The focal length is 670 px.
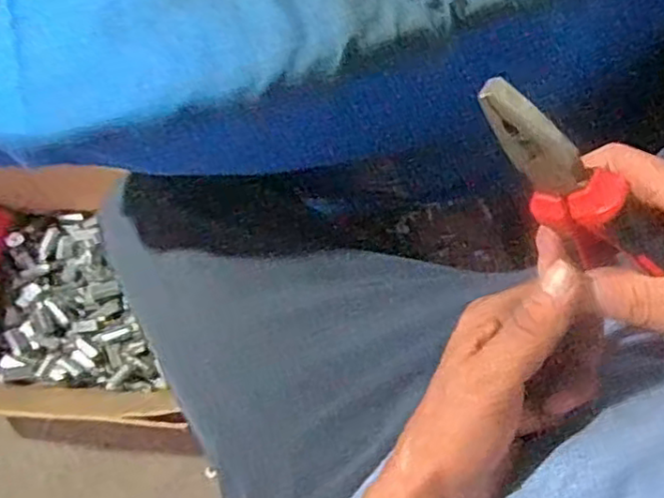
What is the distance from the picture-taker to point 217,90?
0.387 m

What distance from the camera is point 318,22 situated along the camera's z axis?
1.225 ft

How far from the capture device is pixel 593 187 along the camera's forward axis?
245mm

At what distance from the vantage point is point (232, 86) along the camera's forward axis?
385mm

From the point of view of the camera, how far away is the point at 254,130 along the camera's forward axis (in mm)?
410

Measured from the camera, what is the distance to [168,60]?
0.395 m

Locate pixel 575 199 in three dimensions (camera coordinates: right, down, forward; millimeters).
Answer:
(96, -19, 249)

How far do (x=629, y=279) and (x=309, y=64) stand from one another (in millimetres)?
209

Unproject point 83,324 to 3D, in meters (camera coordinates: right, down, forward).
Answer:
(-0.320, 0.100, 1.037)

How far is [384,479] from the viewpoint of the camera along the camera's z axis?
0.294m

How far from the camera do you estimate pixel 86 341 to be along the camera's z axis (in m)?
1.033

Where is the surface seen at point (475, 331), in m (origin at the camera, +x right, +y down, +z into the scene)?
(0.067, 0.038, 0.300)

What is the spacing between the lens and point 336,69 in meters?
0.373

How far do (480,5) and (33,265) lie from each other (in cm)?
85.7
